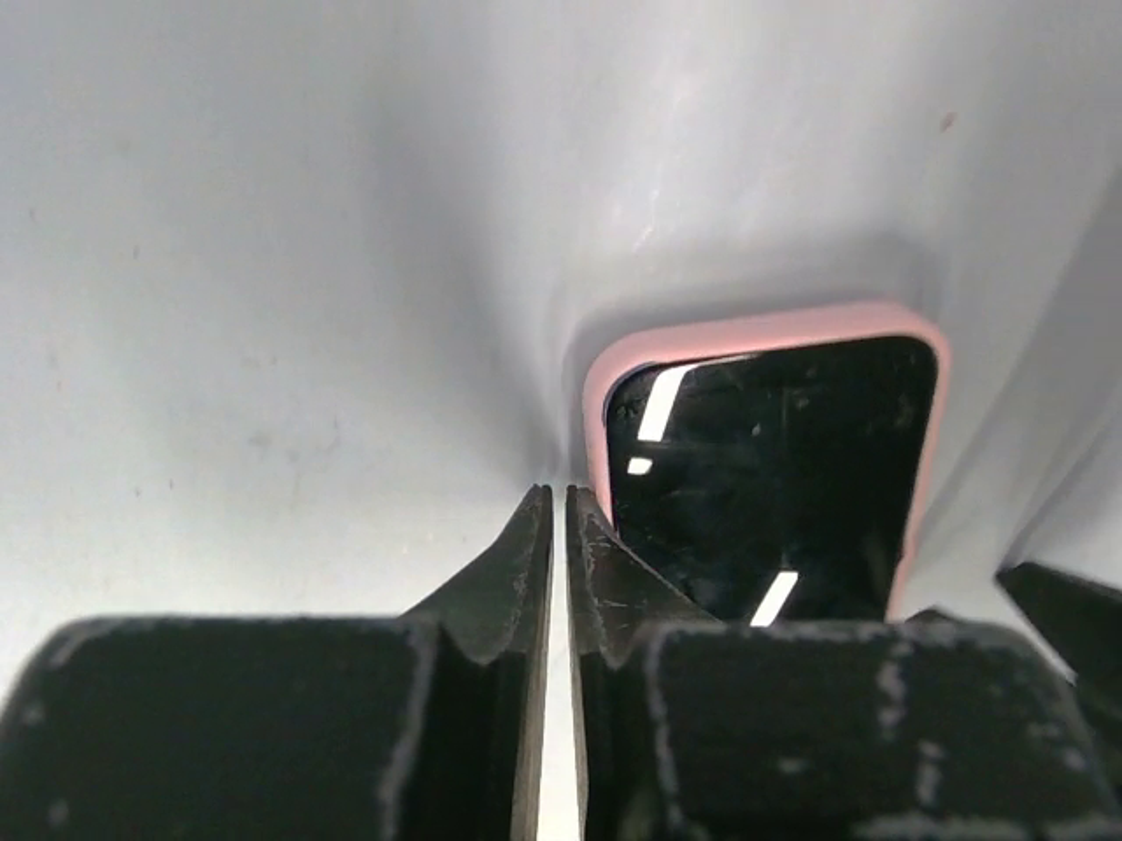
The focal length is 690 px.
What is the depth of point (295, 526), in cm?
15.2
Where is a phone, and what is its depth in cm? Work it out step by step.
Position in the image: (761, 447)
Edges: (592, 474), (931, 458)
Apparent size = √((931 - 592)² + (474 - 458)²) = 339 px
Actual size ≈ 7.4 cm
Distance = focal length · actual size / apparent size = 690 · 7.4 / 339 = 15.1 cm
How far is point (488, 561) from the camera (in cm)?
10.3
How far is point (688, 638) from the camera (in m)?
0.035
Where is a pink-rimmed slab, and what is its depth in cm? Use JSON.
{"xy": [873, 319], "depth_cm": 13.7}
